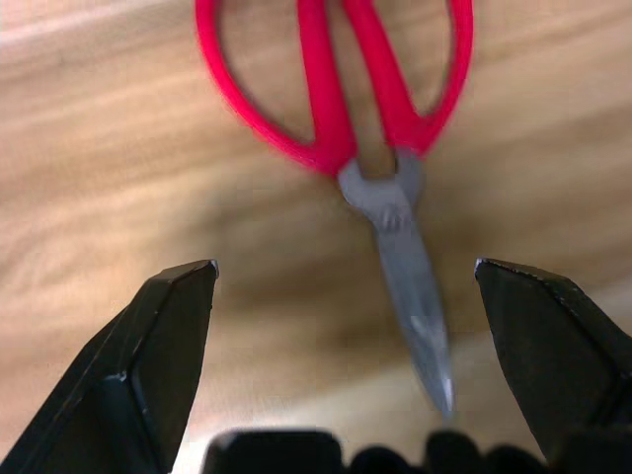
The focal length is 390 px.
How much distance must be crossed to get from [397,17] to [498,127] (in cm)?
5.1

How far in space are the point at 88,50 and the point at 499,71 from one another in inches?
5.37

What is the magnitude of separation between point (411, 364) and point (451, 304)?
0.073 feet

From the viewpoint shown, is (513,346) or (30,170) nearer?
(513,346)

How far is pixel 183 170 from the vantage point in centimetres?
12.2

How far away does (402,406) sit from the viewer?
0.377 ft

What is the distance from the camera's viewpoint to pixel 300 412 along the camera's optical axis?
11.5 cm

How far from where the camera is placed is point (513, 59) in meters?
0.132

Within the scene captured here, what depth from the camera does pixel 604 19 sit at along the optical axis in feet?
0.448

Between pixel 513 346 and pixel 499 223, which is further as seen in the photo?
pixel 499 223

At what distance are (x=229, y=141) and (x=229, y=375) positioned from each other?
72 millimetres

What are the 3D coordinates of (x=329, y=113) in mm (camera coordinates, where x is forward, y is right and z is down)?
(122, 5, -40)

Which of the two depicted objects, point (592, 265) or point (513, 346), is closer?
point (513, 346)

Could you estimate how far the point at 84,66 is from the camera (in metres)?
0.124

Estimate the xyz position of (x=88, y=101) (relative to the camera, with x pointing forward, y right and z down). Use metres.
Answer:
(0.123, -0.072, -0.044)

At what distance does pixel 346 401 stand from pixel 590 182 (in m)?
0.108

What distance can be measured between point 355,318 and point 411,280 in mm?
20

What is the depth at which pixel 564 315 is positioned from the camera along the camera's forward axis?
2.76 inches

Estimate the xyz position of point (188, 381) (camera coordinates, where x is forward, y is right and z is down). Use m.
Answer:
(0.082, -0.027, 0.030)

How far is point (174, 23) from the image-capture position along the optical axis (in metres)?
0.127

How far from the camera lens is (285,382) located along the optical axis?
115 mm
